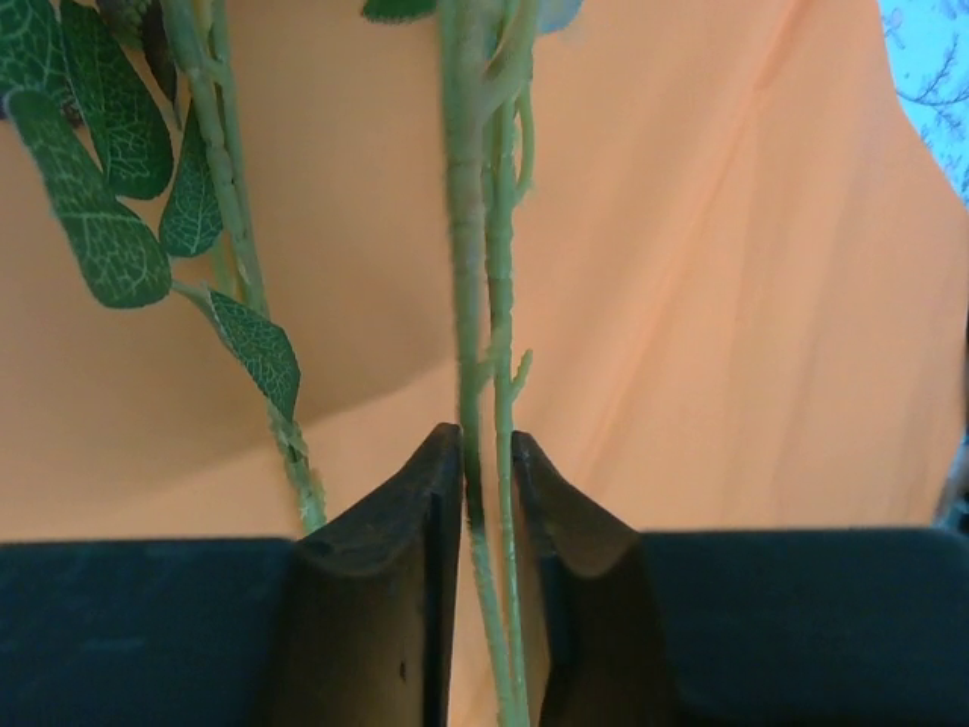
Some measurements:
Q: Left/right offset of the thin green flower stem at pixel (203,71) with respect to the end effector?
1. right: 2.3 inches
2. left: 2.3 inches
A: 2.
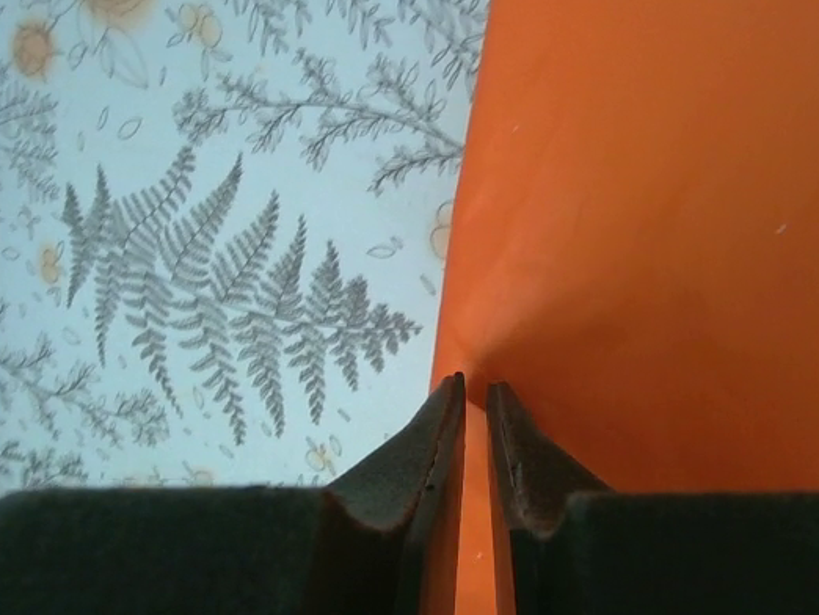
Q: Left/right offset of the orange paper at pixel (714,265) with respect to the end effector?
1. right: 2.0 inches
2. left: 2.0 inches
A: 1.
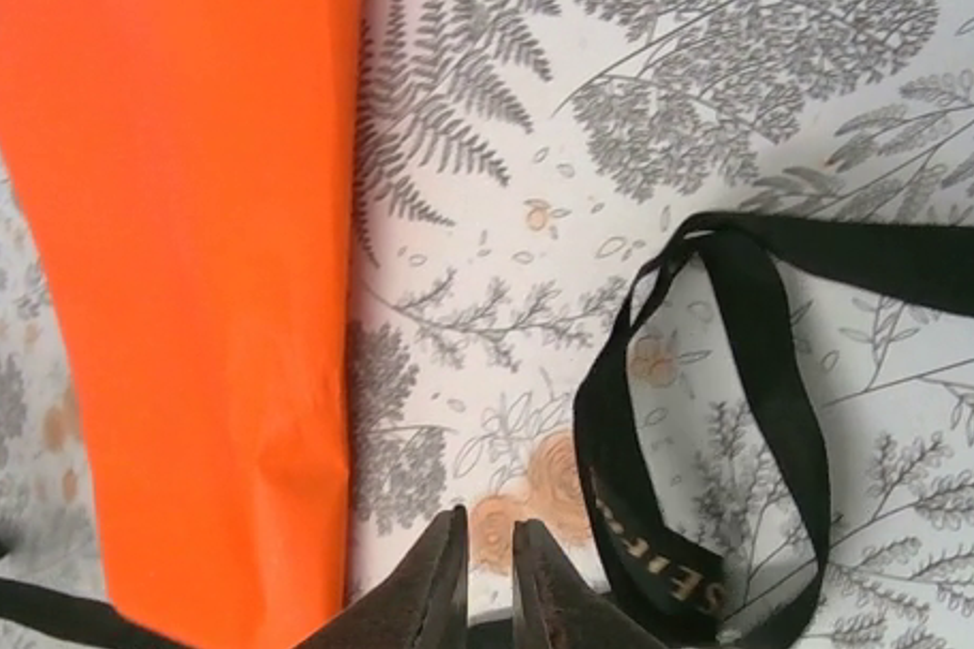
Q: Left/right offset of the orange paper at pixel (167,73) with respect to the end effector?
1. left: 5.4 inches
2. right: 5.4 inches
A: 1.
